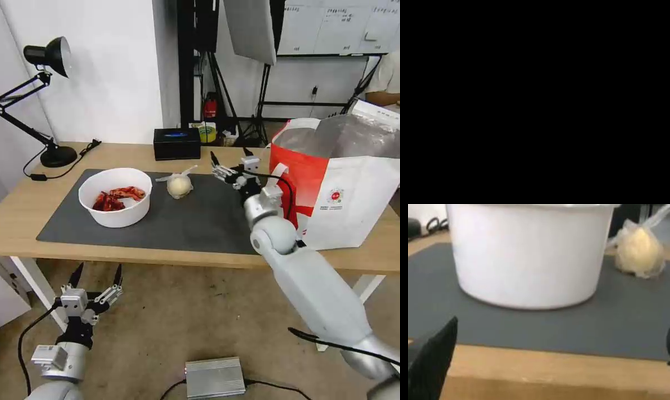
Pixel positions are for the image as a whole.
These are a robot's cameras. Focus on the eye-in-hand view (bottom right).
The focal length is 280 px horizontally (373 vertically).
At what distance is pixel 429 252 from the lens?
1.801 ft

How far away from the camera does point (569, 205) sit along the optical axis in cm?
27.8

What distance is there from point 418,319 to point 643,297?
29.6 centimetres

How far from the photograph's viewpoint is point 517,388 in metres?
0.218

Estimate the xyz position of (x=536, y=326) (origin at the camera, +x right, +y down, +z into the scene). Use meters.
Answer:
(-0.003, 0.020, 0.291)

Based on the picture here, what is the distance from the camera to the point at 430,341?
0.348 feet

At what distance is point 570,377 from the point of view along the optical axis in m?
0.221

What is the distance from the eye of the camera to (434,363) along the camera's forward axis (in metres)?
0.108

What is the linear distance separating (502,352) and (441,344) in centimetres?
13.4

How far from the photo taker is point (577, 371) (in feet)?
0.751

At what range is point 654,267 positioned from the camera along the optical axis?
0.468 meters

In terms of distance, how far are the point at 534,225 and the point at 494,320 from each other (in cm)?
8.7

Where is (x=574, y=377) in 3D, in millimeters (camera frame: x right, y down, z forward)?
(28, 46, 221)

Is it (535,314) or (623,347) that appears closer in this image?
(623,347)

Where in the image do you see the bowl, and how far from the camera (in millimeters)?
[530, 250], 294 millimeters

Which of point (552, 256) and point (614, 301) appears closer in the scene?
point (552, 256)

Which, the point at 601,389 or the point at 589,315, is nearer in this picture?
the point at 601,389

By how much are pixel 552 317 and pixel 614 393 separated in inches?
4.58
